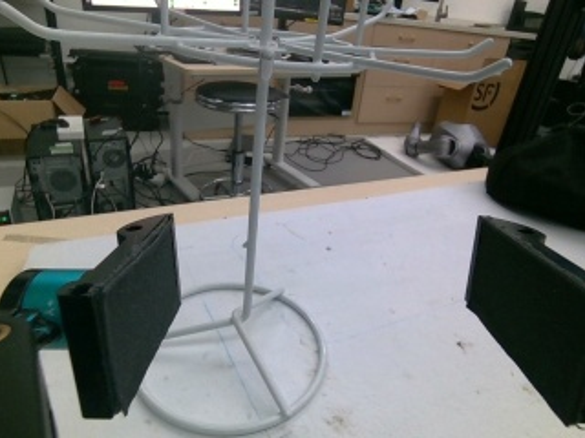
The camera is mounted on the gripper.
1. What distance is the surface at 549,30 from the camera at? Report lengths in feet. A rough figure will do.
5 ft
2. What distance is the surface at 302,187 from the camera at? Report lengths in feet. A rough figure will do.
7 ft
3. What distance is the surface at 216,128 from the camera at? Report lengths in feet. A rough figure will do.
9 ft
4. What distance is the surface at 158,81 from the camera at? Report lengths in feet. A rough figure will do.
9 ft
